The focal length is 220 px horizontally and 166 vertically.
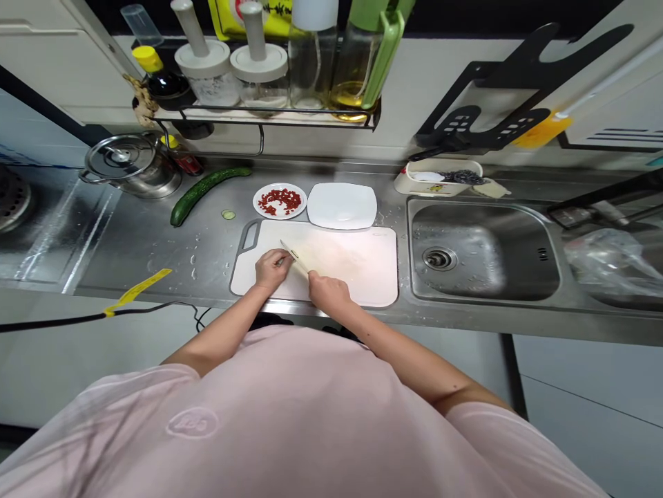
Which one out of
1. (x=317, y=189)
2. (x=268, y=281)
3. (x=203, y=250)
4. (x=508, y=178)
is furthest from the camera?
(x=508, y=178)

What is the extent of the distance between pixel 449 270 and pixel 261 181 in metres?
0.720

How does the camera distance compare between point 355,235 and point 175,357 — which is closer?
point 175,357

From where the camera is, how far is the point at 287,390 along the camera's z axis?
21.0 cm

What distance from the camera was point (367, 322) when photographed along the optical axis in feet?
1.248

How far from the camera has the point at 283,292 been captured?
1.717 feet

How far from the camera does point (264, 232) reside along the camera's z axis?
54.9 centimetres

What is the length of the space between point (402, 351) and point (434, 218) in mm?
556

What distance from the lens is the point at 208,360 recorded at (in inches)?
11.86

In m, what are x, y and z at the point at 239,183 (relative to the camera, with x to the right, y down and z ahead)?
(-0.270, -0.254, 0.595)

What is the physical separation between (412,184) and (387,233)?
0.603 feet

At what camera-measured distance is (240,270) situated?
0.513 meters

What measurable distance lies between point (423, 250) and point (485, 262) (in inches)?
7.78

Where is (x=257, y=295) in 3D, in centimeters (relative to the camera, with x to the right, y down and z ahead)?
(-15.5, 12.9, 43.9)

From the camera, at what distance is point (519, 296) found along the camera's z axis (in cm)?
77.2

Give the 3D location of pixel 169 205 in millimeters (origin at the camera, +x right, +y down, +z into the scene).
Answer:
(-469, -169, 559)

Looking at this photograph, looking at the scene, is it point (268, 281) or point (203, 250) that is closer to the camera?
point (268, 281)

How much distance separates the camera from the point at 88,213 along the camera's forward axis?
0.510m

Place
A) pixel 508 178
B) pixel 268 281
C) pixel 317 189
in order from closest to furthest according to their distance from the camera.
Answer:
1. pixel 268 281
2. pixel 317 189
3. pixel 508 178

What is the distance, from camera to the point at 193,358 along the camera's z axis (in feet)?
0.959

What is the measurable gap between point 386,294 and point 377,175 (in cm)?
42.5

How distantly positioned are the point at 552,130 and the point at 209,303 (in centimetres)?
84.4

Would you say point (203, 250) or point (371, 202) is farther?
point (371, 202)
